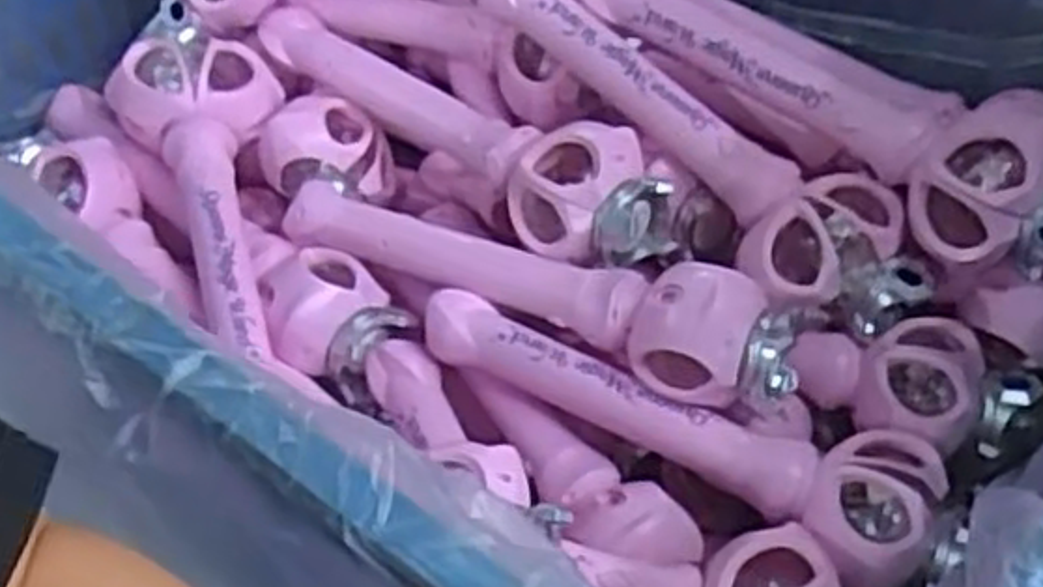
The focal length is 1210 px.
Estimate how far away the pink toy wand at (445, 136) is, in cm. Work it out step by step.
Opposite edges: (261, 41), (674, 194)
True span ≈ 30.8 cm
Span in the image = √((674 - 261)² + (194 - 41)²) = 440 px
Depth = focal length × true span / span in the image = 1210 × 30.8 / 440 = 84.7 cm
